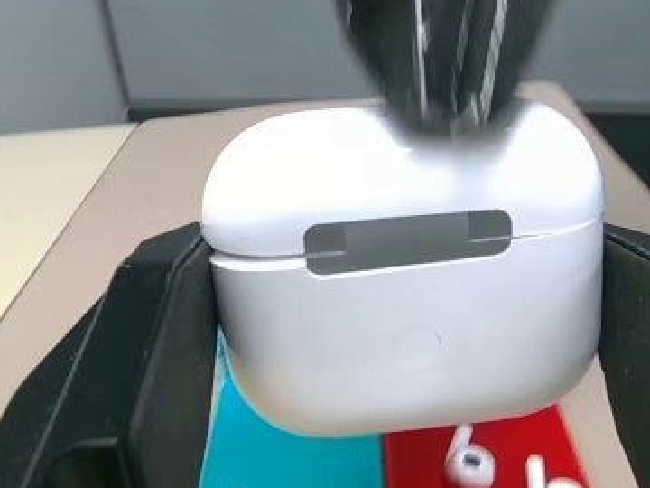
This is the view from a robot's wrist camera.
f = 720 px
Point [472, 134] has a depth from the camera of 8.4 centimetres.
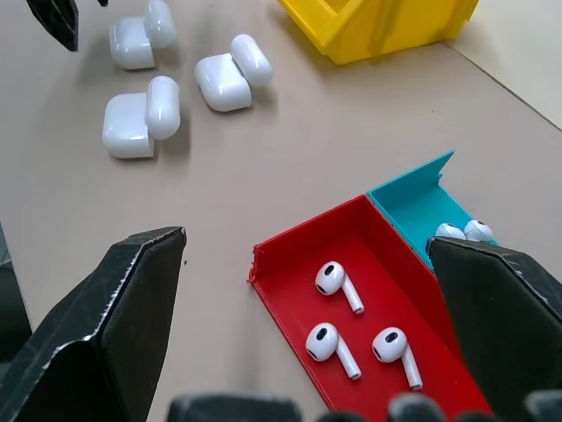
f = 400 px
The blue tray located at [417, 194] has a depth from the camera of 24.7 centimetres.
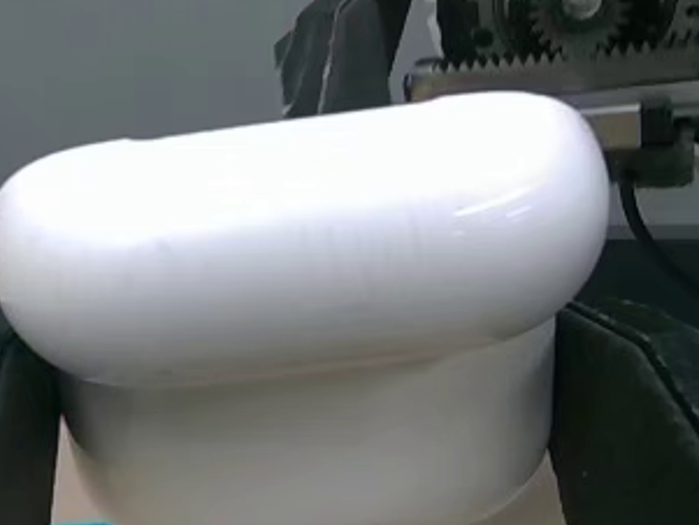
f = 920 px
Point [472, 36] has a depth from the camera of 16.9 centimetres.
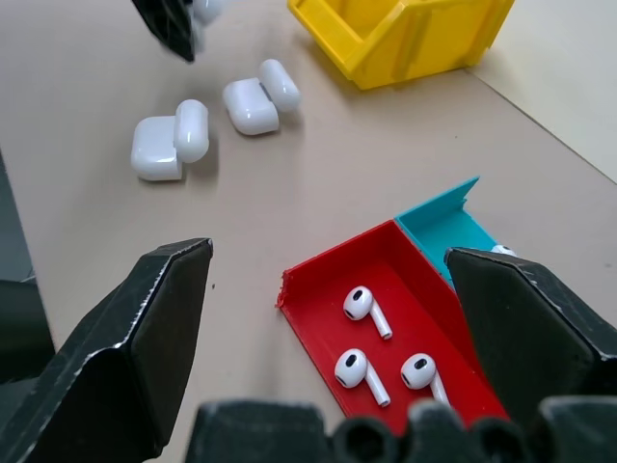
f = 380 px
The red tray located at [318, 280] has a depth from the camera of 20.1 centimetres.
